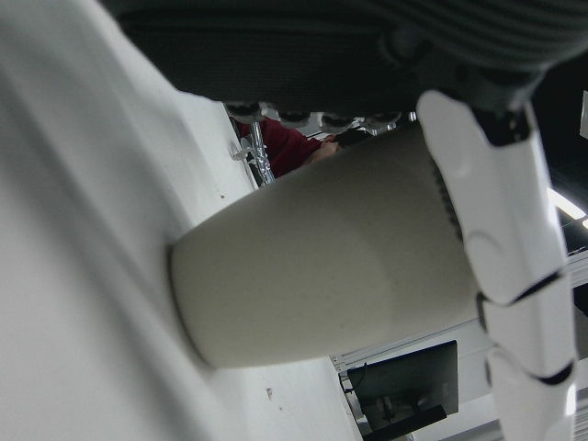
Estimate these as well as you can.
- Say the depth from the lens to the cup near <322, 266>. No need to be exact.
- around 12 centimeters
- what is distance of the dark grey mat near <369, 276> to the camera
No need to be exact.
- I don't see any dark grey mat in this image.
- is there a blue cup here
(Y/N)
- N
